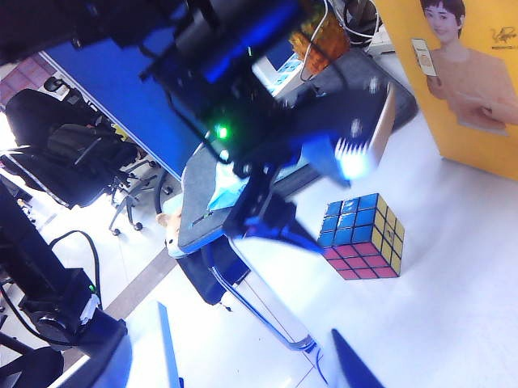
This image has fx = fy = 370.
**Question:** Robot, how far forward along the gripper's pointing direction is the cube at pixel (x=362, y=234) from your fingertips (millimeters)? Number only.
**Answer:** 197

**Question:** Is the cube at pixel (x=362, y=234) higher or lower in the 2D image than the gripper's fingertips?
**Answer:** higher

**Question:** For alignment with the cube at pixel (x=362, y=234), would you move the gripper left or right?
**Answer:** right

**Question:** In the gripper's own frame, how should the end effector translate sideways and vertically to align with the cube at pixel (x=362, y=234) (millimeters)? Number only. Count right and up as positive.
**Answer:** 92, -119

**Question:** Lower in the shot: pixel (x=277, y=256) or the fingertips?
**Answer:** the fingertips

